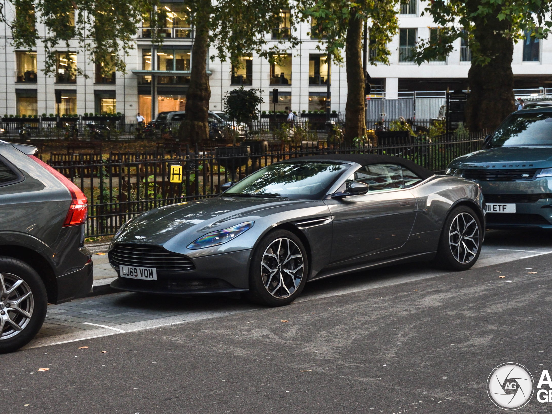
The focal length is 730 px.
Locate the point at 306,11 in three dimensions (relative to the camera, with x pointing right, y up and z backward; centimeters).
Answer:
(58, 371, -1381)

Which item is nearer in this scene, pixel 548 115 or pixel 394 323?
pixel 394 323

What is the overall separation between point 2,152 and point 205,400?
2.59 m

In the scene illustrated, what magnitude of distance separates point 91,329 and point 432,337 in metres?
2.74

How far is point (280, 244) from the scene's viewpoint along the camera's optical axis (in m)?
6.62

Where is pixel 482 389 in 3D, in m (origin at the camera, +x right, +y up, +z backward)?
(1.21, -1.07, -4.28)

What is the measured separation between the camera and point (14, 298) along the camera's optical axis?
5248 millimetres

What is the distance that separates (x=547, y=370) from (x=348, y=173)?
11.1 ft

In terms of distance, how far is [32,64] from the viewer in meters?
58.3

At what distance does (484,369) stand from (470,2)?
1402 centimetres

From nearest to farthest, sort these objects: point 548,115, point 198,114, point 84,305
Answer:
point 84,305 < point 548,115 < point 198,114

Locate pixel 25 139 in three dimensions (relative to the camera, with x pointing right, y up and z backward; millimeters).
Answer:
(-10946, 2952, -31882)

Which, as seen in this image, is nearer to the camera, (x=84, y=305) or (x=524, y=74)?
(x=84, y=305)

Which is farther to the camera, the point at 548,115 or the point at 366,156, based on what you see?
the point at 548,115

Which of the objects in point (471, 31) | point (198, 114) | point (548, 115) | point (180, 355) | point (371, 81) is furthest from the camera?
point (371, 81)

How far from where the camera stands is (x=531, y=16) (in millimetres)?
15637

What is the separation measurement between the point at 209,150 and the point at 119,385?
36.8 feet

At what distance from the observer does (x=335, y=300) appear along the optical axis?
22.6 feet

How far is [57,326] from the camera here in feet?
20.1

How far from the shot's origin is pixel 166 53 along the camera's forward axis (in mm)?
59294

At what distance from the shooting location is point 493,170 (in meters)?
9.86

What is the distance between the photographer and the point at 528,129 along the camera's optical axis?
11.1 meters

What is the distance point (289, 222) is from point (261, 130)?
93.7 ft
